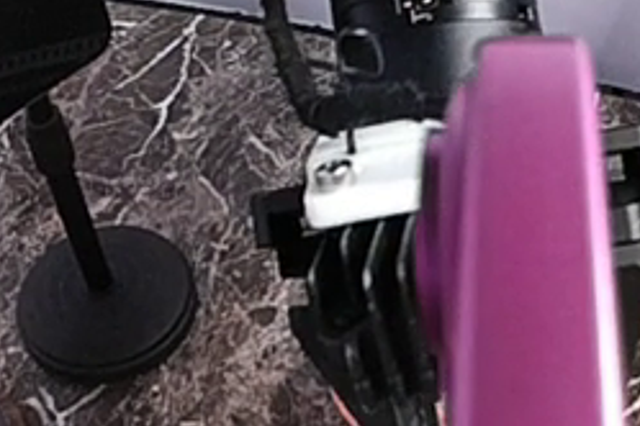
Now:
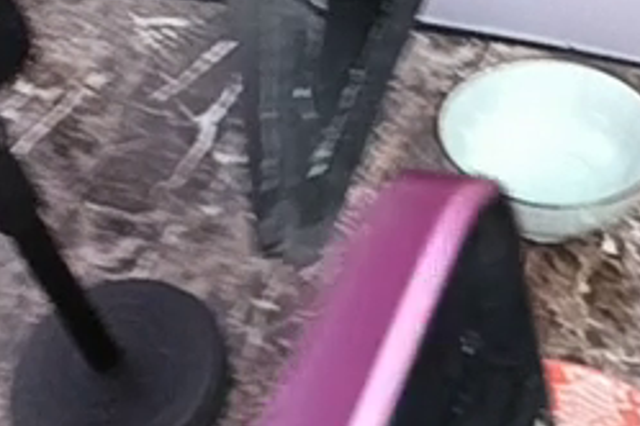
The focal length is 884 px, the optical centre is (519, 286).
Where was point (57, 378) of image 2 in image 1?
[63, 297]
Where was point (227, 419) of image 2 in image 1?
[197, 330]
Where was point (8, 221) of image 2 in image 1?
[49, 166]
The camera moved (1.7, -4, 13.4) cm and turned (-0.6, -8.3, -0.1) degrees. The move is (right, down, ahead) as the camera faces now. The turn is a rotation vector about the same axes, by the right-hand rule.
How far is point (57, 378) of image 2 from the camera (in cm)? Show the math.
In image 1: (63, 297)
Lens distortion: too large to triangulate
Estimated depth ≈ 36.9 cm
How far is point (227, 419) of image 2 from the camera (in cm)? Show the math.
In image 1: (197, 330)
Lens distortion: too large to triangulate
Estimated depth ≈ 38.2 cm
